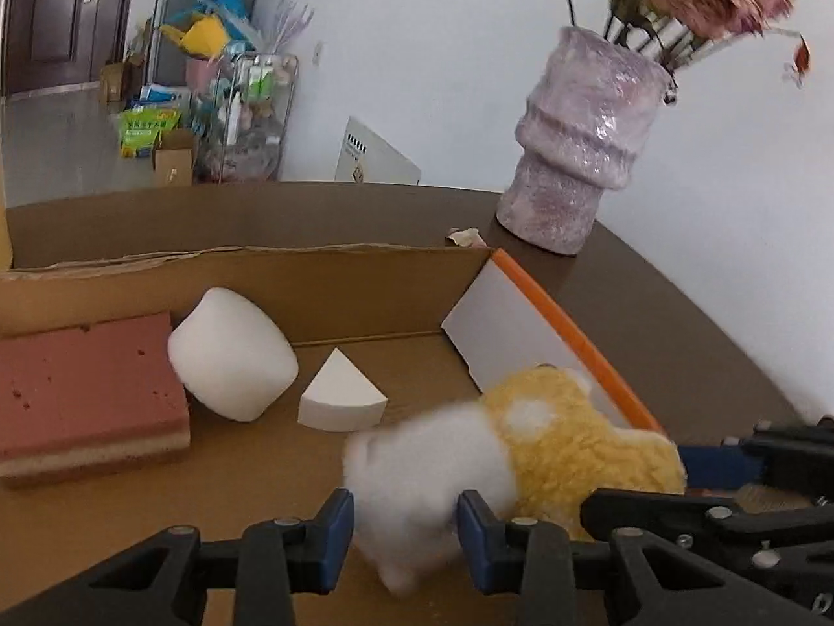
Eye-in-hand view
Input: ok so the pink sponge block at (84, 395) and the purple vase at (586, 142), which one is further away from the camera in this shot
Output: The purple vase
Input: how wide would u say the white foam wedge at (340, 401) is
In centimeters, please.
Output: Roughly 4.1 centimeters
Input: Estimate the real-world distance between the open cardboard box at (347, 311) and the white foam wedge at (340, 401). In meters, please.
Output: Roughly 0.066 meters
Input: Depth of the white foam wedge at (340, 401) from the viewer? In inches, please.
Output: Roughly 9.3 inches
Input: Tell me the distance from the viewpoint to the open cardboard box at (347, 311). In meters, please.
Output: Roughly 0.279 meters
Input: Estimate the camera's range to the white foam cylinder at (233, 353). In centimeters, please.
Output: Roughly 20.6 centimeters
